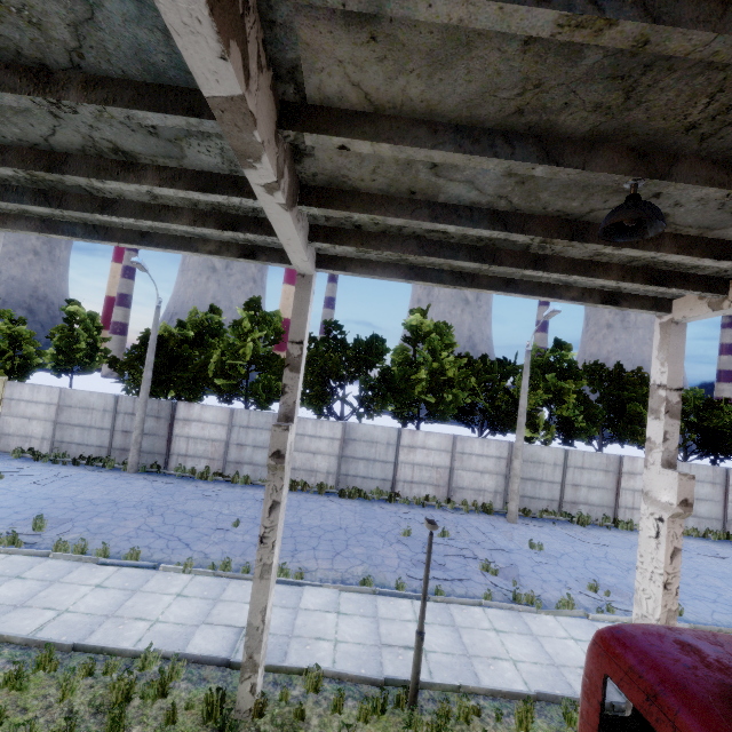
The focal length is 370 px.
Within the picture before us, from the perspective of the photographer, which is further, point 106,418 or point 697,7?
point 106,418

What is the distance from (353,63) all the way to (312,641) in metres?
10.00

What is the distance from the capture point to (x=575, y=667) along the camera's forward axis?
8258 mm

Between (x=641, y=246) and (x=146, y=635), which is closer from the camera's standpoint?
(x=641, y=246)

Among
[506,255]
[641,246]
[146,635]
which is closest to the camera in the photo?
[641,246]

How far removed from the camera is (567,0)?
222 centimetres

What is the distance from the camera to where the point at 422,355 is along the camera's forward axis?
76.3ft

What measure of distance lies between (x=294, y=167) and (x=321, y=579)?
10648 millimetres

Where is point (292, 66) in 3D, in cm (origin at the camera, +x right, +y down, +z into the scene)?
(-63, -254, 311)

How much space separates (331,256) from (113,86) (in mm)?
3777

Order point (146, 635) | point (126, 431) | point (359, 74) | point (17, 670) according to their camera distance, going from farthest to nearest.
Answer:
point (126, 431) > point (146, 635) > point (17, 670) > point (359, 74)

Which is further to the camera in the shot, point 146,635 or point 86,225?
point 146,635

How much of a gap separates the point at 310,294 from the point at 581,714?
6.42 meters

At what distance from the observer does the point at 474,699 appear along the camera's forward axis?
7027 millimetres

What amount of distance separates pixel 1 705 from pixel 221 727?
324cm

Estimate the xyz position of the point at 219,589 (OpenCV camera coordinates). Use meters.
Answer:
(-3.83, 5.83, 9.54)

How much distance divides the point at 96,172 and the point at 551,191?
5629 mm

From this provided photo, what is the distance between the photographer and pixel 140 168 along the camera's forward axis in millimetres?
4672

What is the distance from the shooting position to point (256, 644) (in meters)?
6.11

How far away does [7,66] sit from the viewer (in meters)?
3.41

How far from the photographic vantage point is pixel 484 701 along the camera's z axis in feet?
23.0

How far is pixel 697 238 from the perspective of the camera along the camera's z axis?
4801 mm

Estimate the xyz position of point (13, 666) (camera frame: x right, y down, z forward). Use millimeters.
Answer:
(-5905, 5024, 6125)
